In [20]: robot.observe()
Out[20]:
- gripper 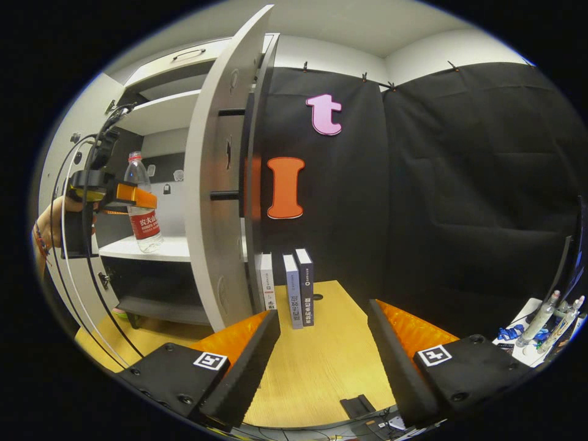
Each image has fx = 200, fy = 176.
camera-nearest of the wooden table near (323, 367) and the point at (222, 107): the point at (222, 107)
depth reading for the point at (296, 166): 91.0 centimetres
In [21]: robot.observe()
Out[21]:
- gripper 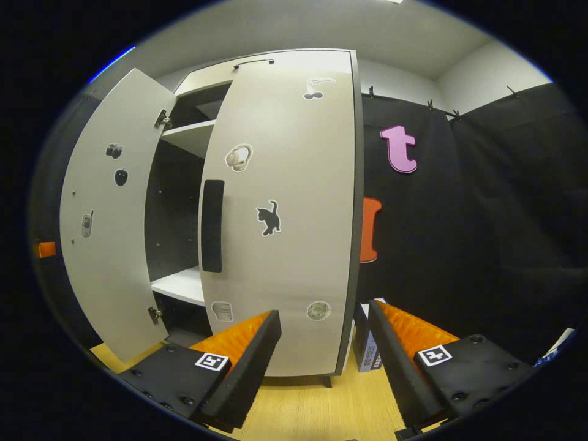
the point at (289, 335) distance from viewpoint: 33.9 centimetres
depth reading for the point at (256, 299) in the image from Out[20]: 42.9 centimetres
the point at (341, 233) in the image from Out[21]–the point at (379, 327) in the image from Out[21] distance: 24.6 centimetres
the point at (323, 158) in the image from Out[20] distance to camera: 93.5 centimetres
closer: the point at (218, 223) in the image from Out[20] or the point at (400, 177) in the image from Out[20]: the point at (218, 223) in the image from Out[20]
